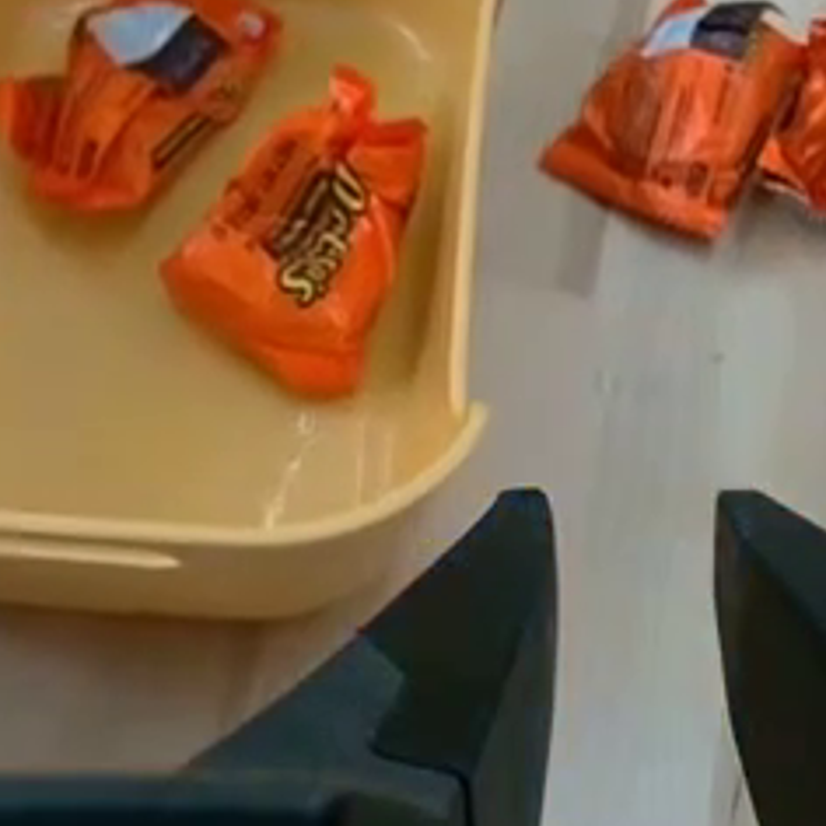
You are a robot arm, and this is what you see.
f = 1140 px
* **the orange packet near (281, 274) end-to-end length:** 68 millimeters
